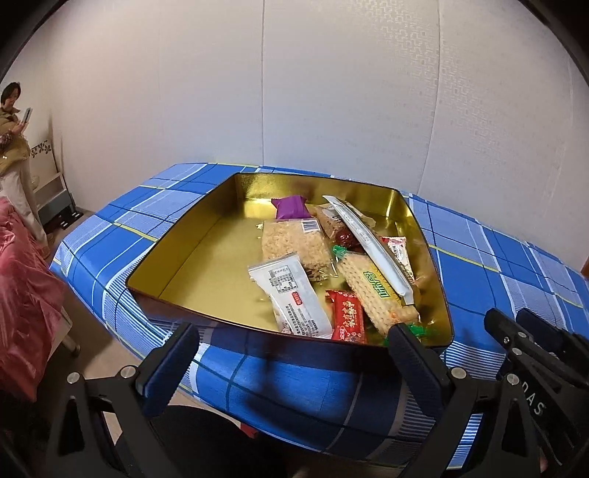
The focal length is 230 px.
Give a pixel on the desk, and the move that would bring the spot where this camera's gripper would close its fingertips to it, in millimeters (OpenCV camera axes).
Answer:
(122, 213), offset (-363, -125, 244)

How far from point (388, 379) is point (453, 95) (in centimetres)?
52.3

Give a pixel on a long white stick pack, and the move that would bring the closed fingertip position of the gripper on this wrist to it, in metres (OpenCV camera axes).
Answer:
(368,241), offset (0.079, -0.050, 0.095)

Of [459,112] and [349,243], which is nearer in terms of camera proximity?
[349,243]

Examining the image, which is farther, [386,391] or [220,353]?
[220,353]

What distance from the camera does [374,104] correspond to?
1.235ft

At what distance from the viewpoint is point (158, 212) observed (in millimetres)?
368

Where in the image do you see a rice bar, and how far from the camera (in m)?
(295,245), 0.251 m

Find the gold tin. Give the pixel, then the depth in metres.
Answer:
(177, 254), 0.245 metres

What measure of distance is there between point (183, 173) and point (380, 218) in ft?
1.654

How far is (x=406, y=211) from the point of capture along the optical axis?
0.282 metres

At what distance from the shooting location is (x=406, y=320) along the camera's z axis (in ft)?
0.558

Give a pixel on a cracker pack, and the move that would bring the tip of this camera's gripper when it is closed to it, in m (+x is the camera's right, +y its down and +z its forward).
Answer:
(376, 294), offset (0.071, -0.002, 0.050)

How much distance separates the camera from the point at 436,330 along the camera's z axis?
153 millimetres

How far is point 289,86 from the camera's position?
1.354 ft

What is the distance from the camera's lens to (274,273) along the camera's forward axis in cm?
20.3

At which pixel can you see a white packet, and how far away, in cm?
(295,298), 19.3 cm

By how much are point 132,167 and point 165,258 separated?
0.872 metres

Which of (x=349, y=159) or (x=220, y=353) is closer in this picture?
(x=220, y=353)

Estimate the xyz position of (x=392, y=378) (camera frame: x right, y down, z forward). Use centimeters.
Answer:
(8.4, 10.3, 15.5)

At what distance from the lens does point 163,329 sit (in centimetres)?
18.9

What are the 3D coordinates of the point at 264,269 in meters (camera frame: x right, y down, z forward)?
(-0.026, 0.013, 0.205)

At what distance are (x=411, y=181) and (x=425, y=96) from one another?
0.207 metres
